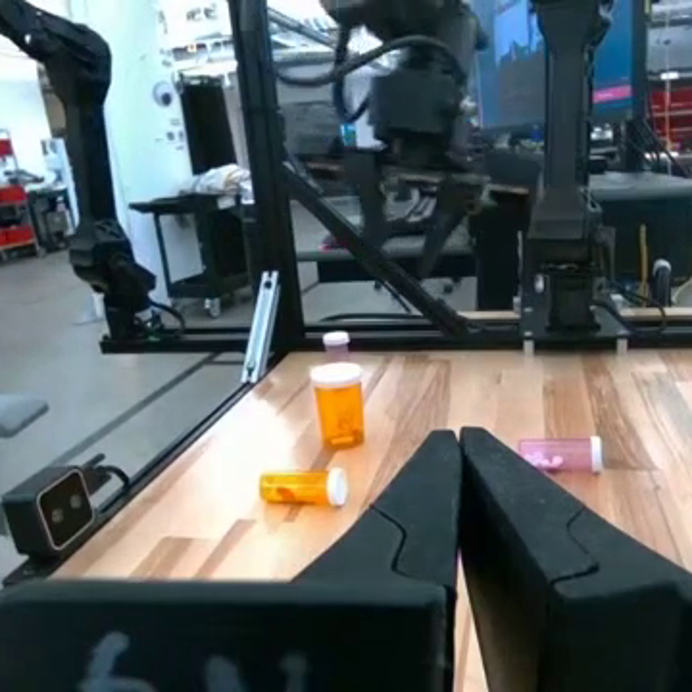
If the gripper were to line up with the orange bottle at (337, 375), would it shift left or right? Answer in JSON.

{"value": "left"}

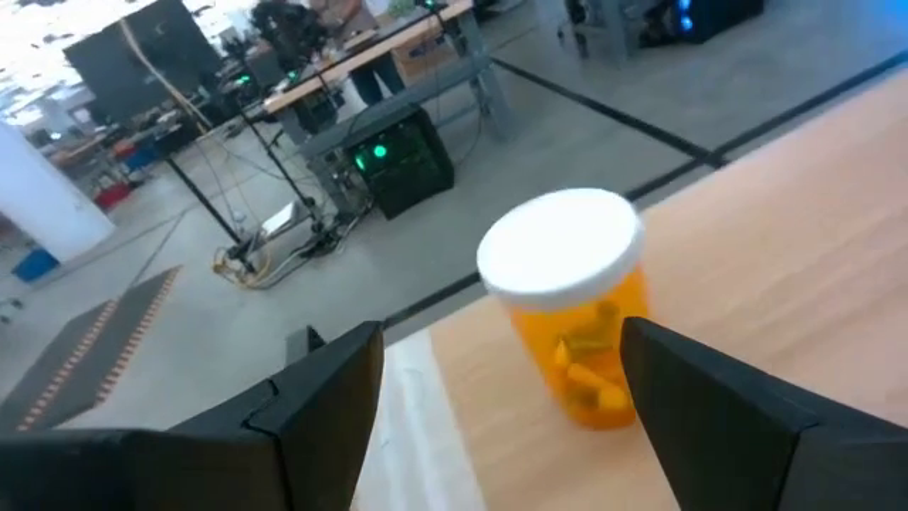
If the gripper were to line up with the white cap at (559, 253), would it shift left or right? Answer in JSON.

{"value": "right"}

